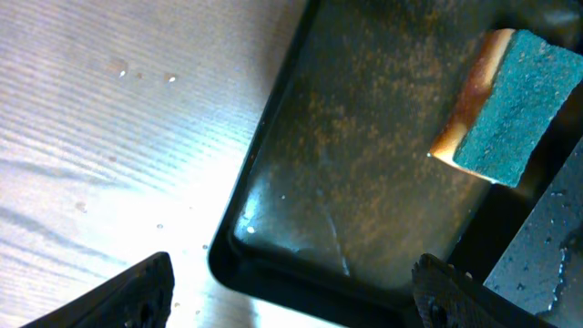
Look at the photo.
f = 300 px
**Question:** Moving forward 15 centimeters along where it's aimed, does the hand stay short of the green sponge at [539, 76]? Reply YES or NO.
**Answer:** NO.

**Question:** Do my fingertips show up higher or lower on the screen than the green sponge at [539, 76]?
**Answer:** Lower.

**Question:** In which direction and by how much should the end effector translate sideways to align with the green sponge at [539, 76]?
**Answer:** Right: 5.9 inches.

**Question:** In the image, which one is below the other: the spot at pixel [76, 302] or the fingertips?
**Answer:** The spot at pixel [76, 302].

